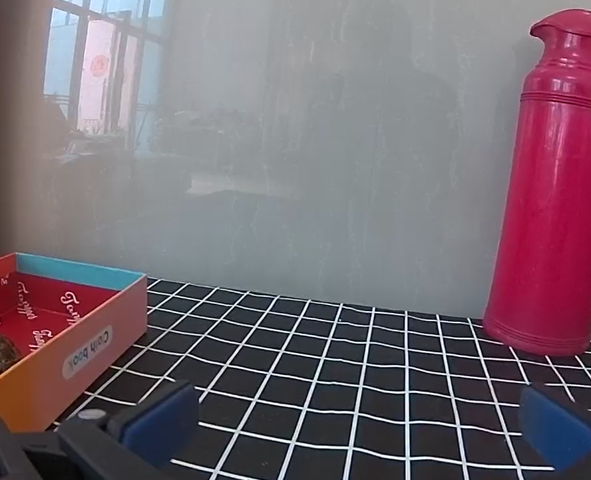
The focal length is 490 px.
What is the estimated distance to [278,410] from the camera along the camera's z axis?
35.6 cm

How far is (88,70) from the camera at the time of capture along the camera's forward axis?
2.167 feet

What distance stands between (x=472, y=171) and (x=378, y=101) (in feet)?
0.481

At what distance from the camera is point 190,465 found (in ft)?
0.922

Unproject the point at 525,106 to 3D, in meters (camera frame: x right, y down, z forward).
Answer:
(0.250, -0.153, 0.493)

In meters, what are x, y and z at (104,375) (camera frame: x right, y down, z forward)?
(-0.160, 0.108, 0.375)

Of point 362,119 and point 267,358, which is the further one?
point 362,119

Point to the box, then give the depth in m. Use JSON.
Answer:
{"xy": [60, 349], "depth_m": 0.307}

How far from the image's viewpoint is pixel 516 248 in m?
0.506

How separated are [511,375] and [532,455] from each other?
13.7 cm

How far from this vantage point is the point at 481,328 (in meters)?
0.552

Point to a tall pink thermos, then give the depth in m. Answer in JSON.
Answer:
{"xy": [569, 215], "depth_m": 0.462}

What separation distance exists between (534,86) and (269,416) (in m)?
0.429

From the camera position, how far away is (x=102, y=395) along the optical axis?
0.347m

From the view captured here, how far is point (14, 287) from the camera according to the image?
1.562 ft

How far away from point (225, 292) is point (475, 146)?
1.179 ft

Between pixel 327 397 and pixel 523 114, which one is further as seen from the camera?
pixel 523 114

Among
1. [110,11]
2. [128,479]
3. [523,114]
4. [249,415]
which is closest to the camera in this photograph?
[128,479]

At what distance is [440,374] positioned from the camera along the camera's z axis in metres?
0.432
